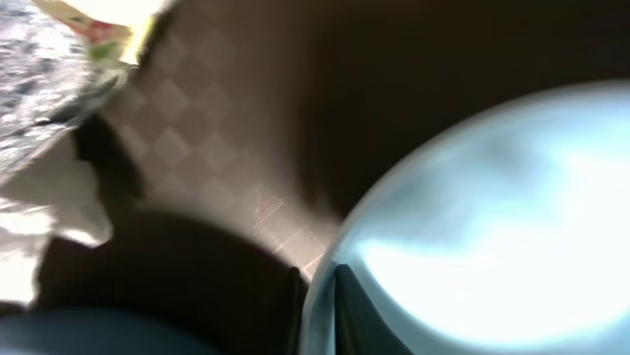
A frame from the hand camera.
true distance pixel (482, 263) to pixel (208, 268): 10.7 centimetres
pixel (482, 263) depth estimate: 11.3 centimetres
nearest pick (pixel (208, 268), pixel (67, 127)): Pixel (67, 127)
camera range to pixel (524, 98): 10.5 centimetres
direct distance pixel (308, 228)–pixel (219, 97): 6.0 centimetres
